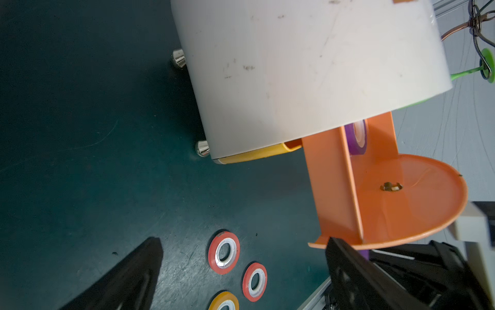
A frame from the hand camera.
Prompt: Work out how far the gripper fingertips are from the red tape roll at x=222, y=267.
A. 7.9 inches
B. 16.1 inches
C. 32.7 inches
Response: A.

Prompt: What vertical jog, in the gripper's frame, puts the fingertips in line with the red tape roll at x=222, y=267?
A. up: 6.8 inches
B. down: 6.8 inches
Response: B.

